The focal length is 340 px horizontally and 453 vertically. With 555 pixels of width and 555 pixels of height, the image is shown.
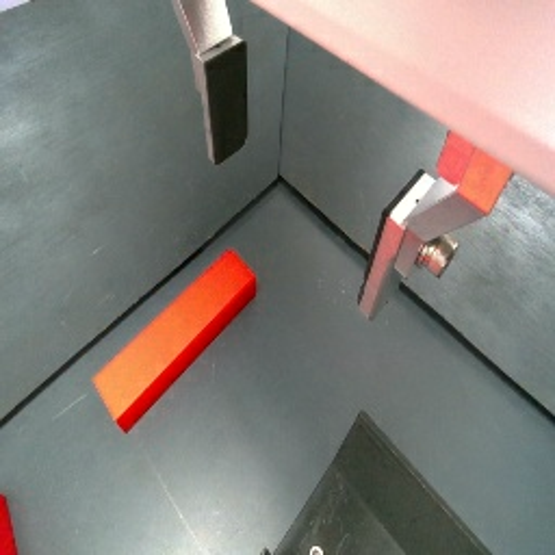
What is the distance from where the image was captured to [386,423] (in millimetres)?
281

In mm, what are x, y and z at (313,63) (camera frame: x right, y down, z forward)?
(48, -185, 386)

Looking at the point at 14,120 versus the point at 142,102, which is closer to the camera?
the point at 14,120

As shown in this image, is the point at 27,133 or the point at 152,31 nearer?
the point at 27,133

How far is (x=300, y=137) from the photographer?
39.4 cm

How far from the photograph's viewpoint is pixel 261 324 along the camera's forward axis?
326 millimetres

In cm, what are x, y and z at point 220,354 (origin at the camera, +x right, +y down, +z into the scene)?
(-4.7, 5.1, 31.2)

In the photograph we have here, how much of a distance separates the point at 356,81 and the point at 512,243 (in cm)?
19.2

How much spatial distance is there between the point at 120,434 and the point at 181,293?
0.367ft

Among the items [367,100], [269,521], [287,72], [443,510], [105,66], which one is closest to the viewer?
[443,510]

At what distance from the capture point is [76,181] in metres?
0.299

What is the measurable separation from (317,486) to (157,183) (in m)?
0.252

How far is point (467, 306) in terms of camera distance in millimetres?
305

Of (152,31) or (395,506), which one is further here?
(152,31)

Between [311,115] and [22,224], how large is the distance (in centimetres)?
29.4

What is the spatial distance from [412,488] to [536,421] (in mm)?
137

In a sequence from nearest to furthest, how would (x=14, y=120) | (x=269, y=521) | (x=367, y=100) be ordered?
(x=269, y=521) < (x=14, y=120) < (x=367, y=100)

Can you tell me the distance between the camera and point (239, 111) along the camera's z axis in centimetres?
14.0

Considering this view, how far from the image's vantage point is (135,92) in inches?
12.61

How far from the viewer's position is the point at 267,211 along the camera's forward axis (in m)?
0.393

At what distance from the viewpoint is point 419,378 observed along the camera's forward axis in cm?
29.9

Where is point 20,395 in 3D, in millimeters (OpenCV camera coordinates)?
(-211, 73, 282)

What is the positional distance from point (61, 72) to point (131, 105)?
5.7 cm
